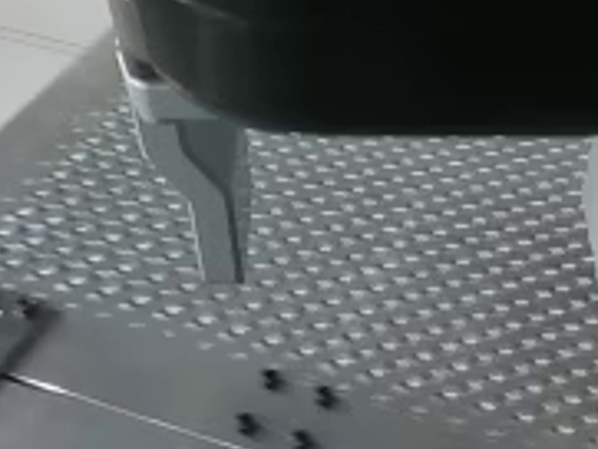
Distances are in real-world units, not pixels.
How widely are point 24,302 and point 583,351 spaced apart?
0.304 meters

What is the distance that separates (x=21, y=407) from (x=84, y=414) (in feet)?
0.102

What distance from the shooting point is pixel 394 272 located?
584 millimetres

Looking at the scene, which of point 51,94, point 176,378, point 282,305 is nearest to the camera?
point 176,378

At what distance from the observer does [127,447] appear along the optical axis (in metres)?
0.490

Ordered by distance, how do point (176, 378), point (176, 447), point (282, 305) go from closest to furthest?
point (176, 447), point (176, 378), point (282, 305)

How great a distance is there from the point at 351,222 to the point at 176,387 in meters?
0.161

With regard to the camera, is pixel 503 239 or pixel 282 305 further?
pixel 503 239

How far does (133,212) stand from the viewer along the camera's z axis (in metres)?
0.619

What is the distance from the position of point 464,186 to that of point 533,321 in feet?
0.399

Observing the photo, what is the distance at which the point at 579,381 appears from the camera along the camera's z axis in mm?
524

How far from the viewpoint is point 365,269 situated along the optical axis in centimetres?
58.5

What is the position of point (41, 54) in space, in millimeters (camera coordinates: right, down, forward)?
(-507, -336, 2005)

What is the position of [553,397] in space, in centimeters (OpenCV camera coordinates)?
(13.1, 9.0, 51.4)

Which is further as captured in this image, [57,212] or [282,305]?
[57,212]

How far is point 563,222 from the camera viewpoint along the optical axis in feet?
2.028

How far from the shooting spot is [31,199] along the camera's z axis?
0.626 meters

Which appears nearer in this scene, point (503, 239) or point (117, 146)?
point (503, 239)

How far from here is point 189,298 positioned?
56.5 centimetres

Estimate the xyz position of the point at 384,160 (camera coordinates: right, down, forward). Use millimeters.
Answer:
(57, -43, 664)

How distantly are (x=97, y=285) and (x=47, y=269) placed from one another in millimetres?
33

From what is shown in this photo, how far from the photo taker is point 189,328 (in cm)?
54.7
